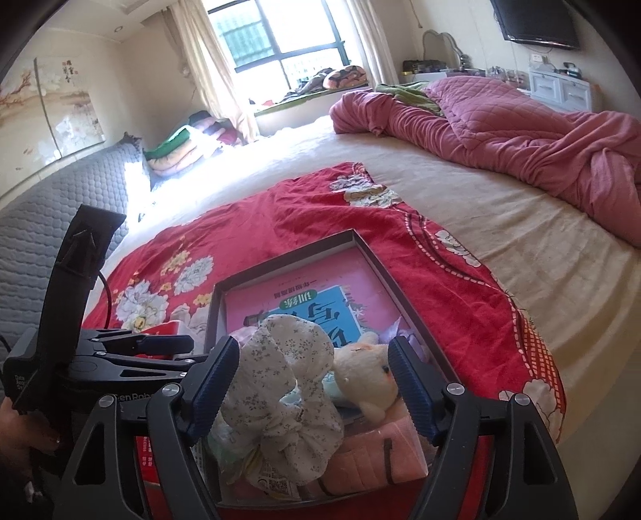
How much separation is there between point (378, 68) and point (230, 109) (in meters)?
1.71

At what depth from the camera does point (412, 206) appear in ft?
1.35

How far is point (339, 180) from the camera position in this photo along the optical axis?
22.50 inches

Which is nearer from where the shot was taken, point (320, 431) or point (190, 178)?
point (320, 431)

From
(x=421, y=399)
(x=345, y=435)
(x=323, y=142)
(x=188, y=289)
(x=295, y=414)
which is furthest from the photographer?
(x=323, y=142)

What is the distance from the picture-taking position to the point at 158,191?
132.8cm

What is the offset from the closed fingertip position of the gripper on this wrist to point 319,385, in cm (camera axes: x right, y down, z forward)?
(0.1, 3.4, 1.7)

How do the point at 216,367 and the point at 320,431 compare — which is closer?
the point at 216,367

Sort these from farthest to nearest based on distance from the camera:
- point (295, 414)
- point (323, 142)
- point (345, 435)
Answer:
point (323, 142), point (345, 435), point (295, 414)

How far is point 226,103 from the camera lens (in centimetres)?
201.3

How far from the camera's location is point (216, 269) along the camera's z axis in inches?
17.56

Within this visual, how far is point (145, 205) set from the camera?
4.092ft

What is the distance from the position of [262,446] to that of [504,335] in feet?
0.76

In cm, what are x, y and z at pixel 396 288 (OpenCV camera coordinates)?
(8.5, 1.5, 25.0)

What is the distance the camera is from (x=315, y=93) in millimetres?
2351

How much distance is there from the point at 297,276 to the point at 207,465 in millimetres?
267

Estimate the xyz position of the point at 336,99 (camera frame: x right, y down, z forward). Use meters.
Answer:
(0.239, -2.055, 2.368)

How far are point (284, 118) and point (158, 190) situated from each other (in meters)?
1.78

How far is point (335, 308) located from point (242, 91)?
9.078 ft

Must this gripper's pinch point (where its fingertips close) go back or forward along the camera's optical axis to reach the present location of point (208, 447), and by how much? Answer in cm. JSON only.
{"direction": "forward", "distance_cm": 4.0}

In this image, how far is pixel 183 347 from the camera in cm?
20.7

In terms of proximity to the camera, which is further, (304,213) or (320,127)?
(320,127)

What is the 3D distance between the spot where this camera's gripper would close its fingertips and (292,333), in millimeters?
22

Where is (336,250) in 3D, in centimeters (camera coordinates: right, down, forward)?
(3.0, -3.4, 36.0)

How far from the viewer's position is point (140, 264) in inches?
23.63

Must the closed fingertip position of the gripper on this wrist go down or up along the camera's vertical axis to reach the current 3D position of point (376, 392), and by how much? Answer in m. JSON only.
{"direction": "down", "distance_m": 0.040}

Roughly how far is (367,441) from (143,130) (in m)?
2.90
